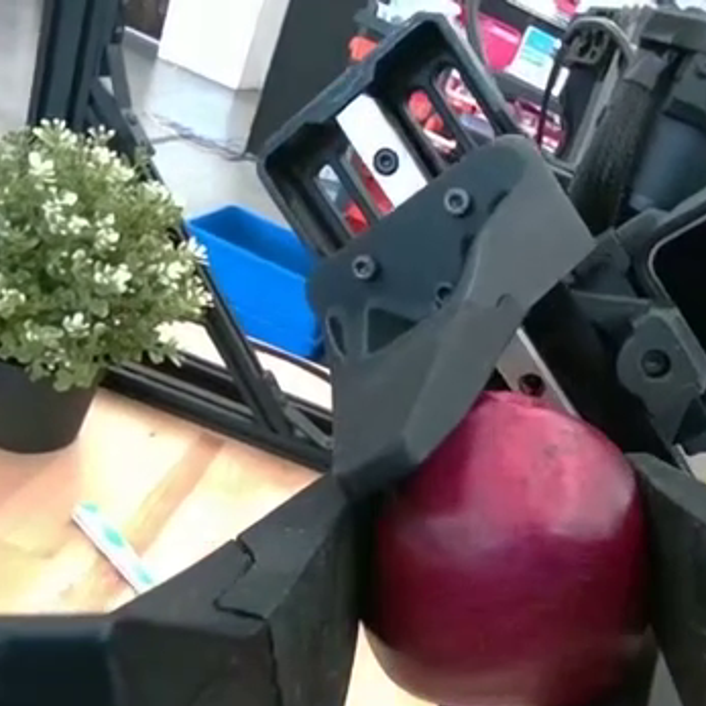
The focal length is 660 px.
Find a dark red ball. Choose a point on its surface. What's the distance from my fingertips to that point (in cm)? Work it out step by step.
Where the fingertips would meet: at (493, 483), depth ≈ 10.9 cm
Dark red ball: at (505, 601), depth ≈ 8.2 cm
Forward = object depth - fingertip depth = 8.2 - 10.9 = -2.7 cm
Right of the fingertips ≈ -0.1 cm
Down from the fingertips ≈ 1.0 cm
Straight-line distance = √(forward² + right² + down²) = √((-2.7)² + (-0.1)² + 1.0²) = 2.9 cm
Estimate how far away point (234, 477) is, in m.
0.517
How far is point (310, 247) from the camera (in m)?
0.155
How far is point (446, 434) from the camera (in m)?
0.092
